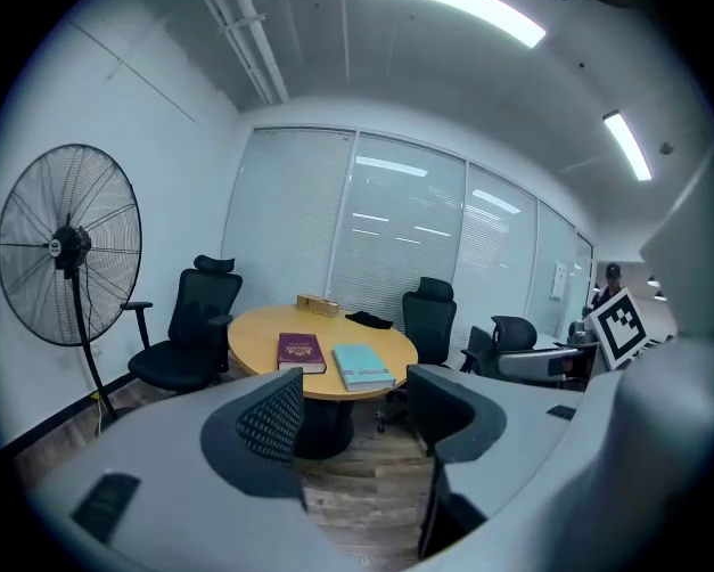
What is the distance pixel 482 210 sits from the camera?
1341 millimetres

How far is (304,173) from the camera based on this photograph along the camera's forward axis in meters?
1.268

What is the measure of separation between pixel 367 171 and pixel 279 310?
50.57 inches

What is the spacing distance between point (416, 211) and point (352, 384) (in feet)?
4.464

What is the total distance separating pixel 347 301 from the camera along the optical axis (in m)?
1.409

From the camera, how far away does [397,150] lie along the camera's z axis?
4.147 ft

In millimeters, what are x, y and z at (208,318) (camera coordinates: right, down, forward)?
(-1014, 224, 953)

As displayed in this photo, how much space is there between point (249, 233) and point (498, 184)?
2.435 meters

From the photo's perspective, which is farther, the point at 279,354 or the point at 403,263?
the point at 403,263

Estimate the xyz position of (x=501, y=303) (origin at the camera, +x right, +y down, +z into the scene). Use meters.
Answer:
(1.469, 0.180, 1.450)

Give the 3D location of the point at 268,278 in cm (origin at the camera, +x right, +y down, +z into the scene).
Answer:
(-75.4, -6.3, 136.3)

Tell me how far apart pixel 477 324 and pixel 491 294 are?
0.319 m

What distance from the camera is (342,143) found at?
1244 millimetres

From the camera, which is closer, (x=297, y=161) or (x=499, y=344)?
(x=499, y=344)

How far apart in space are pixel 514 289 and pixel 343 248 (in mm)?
1791

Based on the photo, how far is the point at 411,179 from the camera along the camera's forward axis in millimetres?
1299

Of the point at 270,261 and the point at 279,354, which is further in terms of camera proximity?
the point at 270,261

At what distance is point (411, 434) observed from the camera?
3.315 feet

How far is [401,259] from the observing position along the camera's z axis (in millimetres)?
1380

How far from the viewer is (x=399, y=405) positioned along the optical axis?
131.7cm

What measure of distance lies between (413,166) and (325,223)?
926 millimetres
